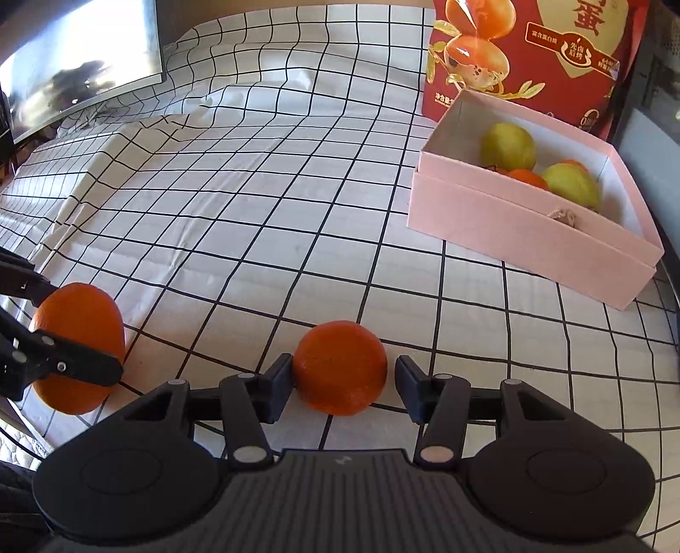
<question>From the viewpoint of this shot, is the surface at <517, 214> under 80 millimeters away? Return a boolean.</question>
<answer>False</answer>
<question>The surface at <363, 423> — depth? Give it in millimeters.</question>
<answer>151 millimeters</answer>
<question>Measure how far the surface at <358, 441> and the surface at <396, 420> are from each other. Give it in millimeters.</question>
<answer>23 millimeters</answer>
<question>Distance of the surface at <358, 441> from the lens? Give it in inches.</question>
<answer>5.7 inches</answer>
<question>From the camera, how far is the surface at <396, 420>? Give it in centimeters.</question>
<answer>15.2 centimeters</answer>
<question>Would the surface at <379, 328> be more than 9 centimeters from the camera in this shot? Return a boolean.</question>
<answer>True</answer>
